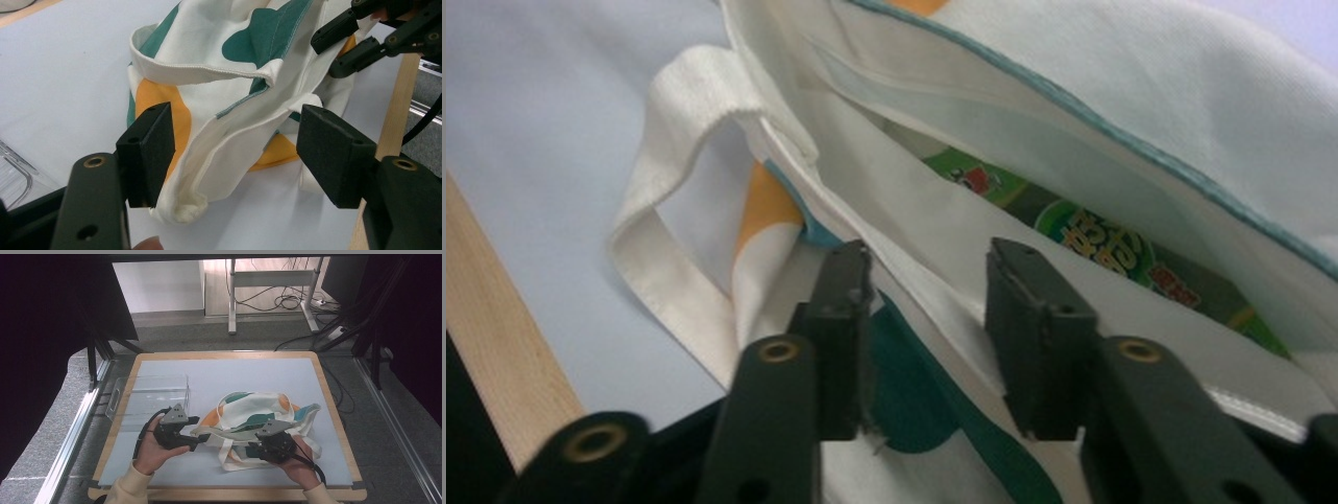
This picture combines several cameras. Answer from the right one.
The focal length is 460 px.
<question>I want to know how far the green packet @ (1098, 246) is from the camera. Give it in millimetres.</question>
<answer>approximately 182 millimetres</answer>
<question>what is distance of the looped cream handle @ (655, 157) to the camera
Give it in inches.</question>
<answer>approximately 5.3 inches</answer>
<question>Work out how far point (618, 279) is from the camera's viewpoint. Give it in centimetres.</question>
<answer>approximately 18.3 centimetres</answer>
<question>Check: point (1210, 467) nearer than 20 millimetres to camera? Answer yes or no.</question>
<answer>no</answer>
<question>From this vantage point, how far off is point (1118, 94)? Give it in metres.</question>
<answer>approximately 0.176 metres</answer>
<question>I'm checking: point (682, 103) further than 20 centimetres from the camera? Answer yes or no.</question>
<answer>no</answer>
